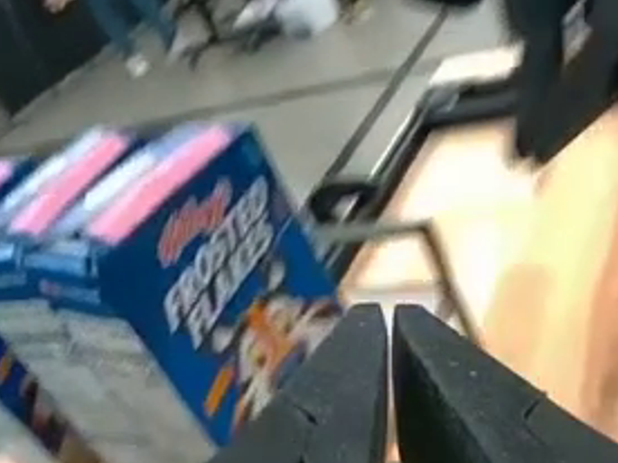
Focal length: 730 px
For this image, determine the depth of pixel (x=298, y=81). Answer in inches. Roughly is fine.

Roughly 148 in.

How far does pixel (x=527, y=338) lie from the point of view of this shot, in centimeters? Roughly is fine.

Depth: 48 cm.

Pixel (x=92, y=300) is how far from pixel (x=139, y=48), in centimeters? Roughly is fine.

It comes to 539 cm.

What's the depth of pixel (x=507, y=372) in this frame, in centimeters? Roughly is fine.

It's about 8 cm away.

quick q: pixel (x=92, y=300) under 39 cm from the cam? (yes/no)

Yes

